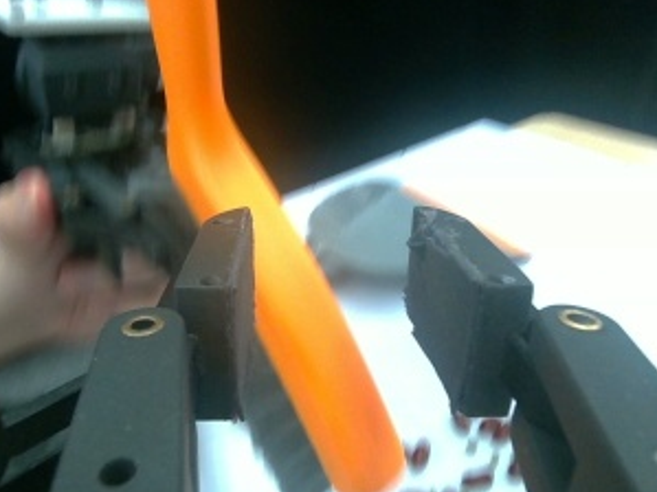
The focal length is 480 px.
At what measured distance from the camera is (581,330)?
0.212 feet

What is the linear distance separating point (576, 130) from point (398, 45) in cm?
90.5

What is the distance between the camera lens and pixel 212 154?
5.24 inches

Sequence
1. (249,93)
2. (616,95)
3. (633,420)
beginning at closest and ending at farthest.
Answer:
(633,420)
(249,93)
(616,95)

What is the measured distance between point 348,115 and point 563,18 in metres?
0.662

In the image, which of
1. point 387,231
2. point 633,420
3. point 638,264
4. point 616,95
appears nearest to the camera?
point 633,420

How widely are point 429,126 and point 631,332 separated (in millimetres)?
1335

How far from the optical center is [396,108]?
58.02 inches

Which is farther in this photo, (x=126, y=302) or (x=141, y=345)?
(x=126, y=302)

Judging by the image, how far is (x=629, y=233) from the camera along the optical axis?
39.9 centimetres

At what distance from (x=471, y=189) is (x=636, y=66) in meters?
1.188

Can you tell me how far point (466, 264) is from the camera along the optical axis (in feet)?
0.252

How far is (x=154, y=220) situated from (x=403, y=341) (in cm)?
22.0

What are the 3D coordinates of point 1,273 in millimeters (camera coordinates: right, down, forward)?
(-165, 14, 229)

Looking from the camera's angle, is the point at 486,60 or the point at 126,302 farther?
the point at 486,60

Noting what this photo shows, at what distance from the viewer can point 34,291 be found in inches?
9.32

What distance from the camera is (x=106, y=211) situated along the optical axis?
0.175 meters

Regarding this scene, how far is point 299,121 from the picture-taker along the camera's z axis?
132.6cm

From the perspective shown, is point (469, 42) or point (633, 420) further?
point (469, 42)

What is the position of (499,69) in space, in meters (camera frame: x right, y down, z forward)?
(0.546, -0.568, 1.572)

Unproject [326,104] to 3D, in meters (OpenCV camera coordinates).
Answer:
(-0.009, -0.396, 1.343)

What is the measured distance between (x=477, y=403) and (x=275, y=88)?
4.136 feet

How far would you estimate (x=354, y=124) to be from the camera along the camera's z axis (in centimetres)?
141.9
